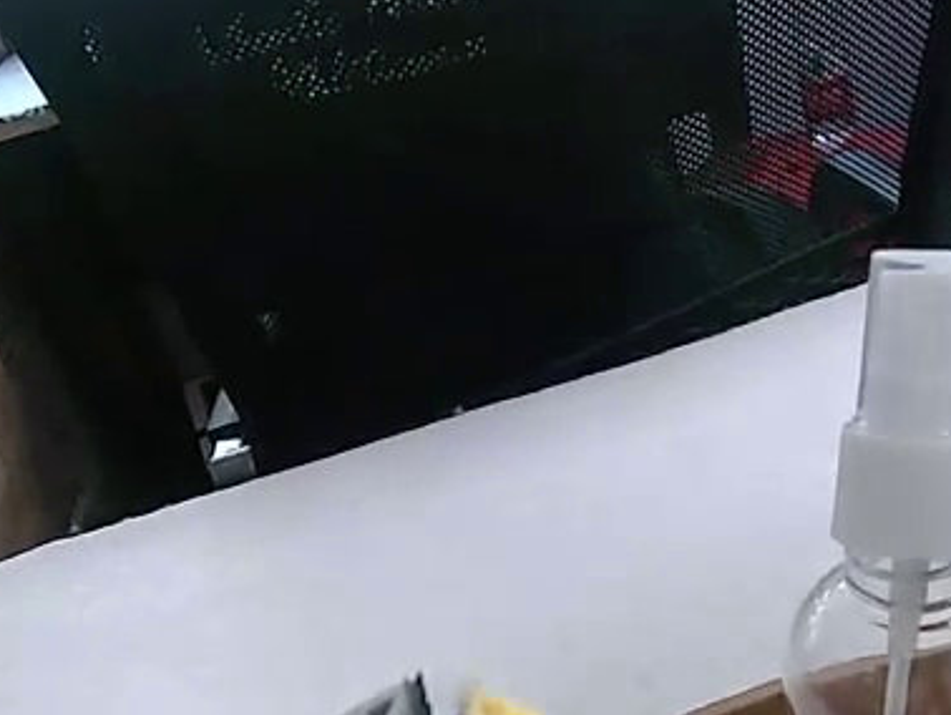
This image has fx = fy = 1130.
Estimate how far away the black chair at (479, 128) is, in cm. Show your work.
Real span ~ 44.2 cm
Opposite edges: (112, 216), (934, 20)
Apparent span = sqrt((934 - 112)**2 + (216 - 20)**2) = 845 px
Distance from the camera = focal length * real span / apparent span = 1130 * 44.2 / 845 = 59.1 cm
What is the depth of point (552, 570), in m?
0.374
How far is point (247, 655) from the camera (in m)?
0.379
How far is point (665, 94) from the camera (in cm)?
59.9
